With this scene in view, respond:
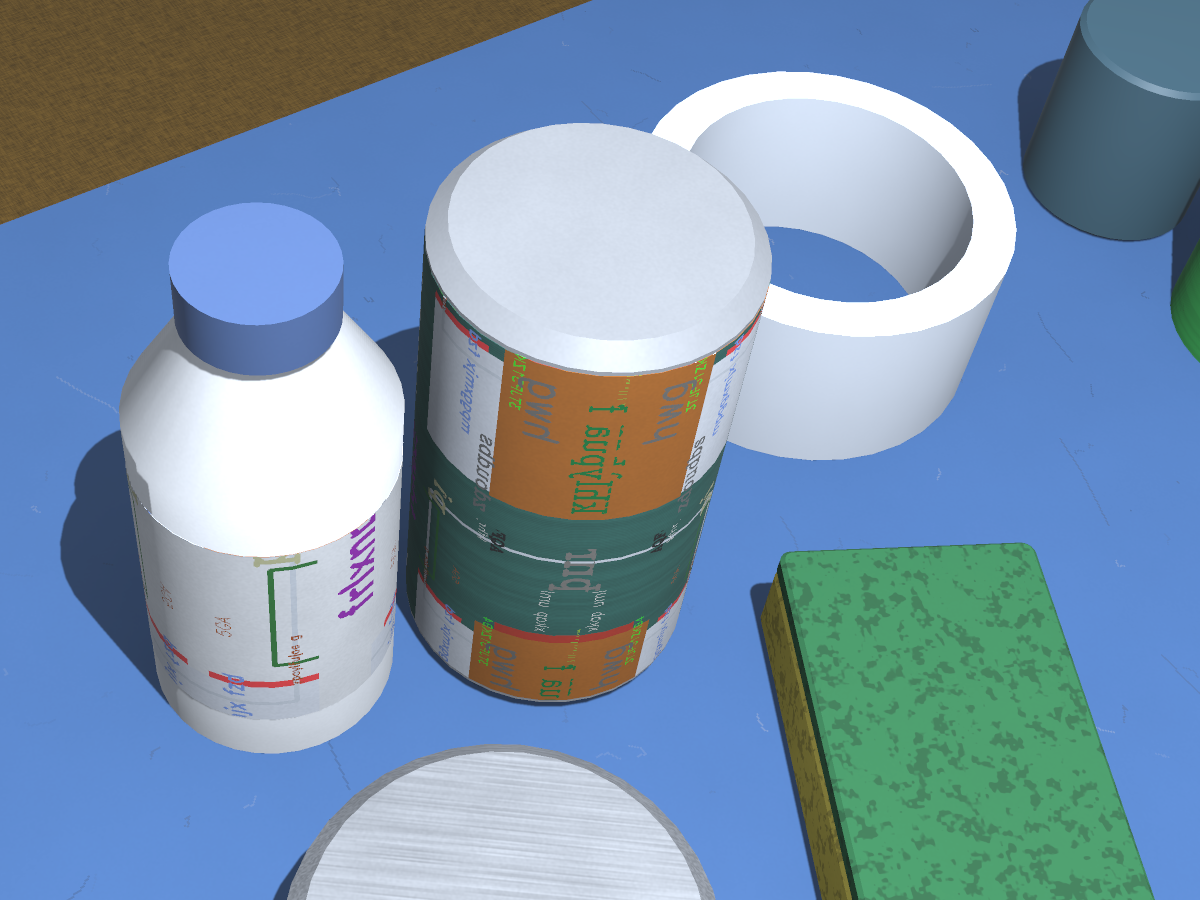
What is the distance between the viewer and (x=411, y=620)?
413mm

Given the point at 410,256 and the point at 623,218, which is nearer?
the point at 623,218

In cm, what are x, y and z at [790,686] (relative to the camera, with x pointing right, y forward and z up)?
(4.3, 39.8, -5.4)

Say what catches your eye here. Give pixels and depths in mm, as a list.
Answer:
- bottle (265,485): 317 mm
- can (573,401): 317 mm

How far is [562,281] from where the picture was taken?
0.318 m

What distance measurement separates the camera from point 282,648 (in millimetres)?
355

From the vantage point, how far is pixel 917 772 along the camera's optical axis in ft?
1.221

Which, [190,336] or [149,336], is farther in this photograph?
[149,336]

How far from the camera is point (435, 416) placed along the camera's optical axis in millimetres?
346

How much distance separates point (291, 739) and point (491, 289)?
0.410ft

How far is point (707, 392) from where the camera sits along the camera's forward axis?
0.327 meters

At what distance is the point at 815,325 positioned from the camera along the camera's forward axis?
1.385 feet

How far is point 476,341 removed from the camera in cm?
31.7

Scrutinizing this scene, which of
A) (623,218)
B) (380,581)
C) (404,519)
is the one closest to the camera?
(623,218)

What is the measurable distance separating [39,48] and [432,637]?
1.522 m

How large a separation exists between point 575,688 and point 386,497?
7.9cm

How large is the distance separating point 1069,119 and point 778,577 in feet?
0.616

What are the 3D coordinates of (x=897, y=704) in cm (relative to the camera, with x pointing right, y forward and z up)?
(6.5, 38.2, -5.6)
